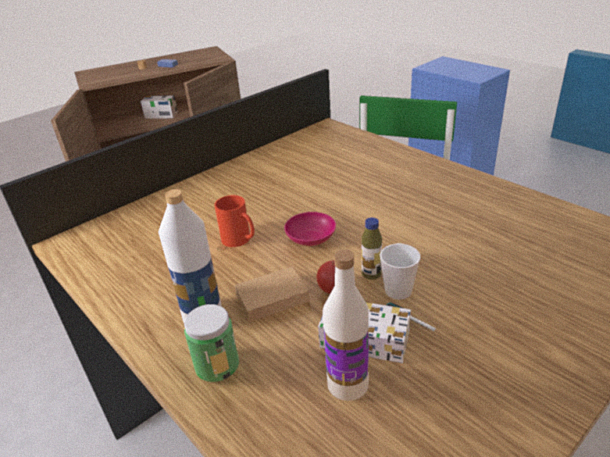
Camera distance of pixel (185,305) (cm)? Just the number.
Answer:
107.4
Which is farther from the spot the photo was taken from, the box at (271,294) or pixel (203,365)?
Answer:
box at (271,294)
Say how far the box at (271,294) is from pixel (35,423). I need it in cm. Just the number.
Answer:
142.9
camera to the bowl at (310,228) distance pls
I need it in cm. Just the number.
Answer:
138.5
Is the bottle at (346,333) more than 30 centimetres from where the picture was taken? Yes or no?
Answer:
Yes
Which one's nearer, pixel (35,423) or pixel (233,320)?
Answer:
pixel (233,320)
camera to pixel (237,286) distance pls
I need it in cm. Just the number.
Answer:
116.5
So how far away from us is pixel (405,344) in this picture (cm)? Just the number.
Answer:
101.0
